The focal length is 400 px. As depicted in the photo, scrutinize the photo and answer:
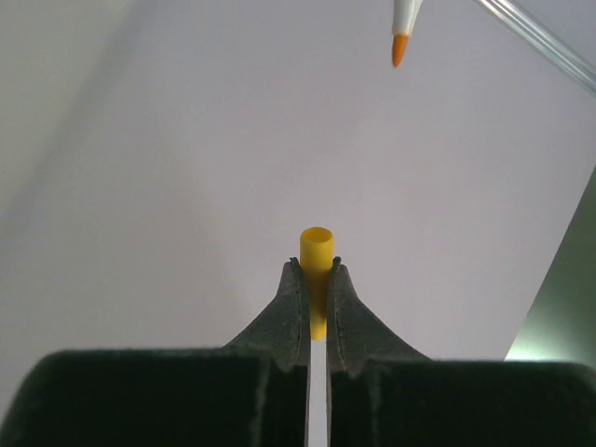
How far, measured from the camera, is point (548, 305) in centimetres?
103.3

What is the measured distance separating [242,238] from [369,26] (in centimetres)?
46.4

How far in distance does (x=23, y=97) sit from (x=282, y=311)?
0.57 m

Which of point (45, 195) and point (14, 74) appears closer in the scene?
point (14, 74)

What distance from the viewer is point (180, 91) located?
27.24 inches

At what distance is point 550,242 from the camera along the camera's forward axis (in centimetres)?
84.3

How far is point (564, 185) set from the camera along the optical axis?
2.774 ft

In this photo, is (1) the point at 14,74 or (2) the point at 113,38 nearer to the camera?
(1) the point at 14,74

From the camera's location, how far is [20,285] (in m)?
0.66

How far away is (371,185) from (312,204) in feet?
0.39

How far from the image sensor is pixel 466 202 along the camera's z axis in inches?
31.44

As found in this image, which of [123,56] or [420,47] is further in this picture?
[420,47]

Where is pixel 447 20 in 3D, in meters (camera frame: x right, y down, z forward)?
(0.299, -0.406, 0.778)

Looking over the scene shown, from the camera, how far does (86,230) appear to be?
2.205 ft

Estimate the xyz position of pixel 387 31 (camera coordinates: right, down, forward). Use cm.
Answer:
(17.3, -36.9, 75.7)

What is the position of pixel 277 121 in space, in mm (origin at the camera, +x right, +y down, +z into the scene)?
(-35, -183, 725)

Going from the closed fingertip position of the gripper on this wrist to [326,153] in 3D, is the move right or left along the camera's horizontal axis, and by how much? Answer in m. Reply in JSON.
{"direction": "right", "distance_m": 0.045}

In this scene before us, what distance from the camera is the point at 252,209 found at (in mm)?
721

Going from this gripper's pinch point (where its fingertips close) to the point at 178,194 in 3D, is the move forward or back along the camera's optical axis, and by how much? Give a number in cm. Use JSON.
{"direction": "forward", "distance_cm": 54.8}

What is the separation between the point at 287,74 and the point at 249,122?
11.2 centimetres

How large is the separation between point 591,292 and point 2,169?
132.9 cm

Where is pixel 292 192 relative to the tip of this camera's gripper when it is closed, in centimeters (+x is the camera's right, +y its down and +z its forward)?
(-1.6, -7.4, 58.4)

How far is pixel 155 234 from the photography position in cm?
69.3

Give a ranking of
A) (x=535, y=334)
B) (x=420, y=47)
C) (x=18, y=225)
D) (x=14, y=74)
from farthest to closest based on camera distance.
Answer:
(x=535, y=334) > (x=420, y=47) > (x=18, y=225) > (x=14, y=74)

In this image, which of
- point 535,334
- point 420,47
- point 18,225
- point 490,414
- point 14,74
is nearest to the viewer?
point 490,414

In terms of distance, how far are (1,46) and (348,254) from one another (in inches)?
22.47

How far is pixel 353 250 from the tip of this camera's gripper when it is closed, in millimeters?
616
